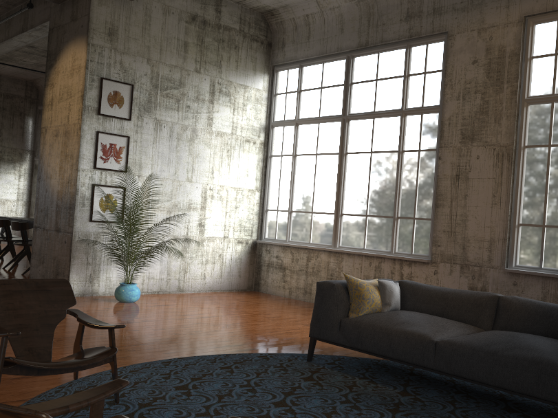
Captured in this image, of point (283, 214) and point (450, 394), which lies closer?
point (450, 394)

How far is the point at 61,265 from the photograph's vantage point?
9.38 meters

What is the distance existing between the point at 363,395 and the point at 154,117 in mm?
6528

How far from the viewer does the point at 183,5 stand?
10.4 meters

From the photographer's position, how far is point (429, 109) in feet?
30.0

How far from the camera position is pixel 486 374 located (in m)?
4.62

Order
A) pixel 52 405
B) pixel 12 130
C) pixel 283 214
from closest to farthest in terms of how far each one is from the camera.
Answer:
1. pixel 52 405
2. pixel 283 214
3. pixel 12 130

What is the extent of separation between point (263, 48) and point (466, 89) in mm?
4391

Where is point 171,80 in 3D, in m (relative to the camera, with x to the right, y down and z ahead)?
(-1.80, -2.15, 10.27)

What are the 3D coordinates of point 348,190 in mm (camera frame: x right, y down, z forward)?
(1168, -317, 10249)

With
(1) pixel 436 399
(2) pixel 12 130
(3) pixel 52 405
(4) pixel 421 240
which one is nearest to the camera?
(3) pixel 52 405

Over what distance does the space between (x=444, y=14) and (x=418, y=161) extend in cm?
219

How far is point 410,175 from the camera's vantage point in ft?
30.8

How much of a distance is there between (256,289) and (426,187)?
407cm

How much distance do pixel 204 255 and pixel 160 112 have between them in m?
2.61

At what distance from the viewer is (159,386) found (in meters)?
4.81

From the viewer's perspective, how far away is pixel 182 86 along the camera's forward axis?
34.2 ft

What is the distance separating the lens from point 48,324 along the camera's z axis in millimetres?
4584

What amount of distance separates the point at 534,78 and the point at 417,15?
2206 millimetres

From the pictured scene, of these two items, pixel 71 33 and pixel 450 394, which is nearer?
pixel 450 394

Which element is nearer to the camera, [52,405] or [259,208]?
[52,405]

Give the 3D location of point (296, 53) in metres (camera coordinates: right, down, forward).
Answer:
(0.32, -2.87, 11.28)

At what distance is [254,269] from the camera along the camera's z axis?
38.4 feet
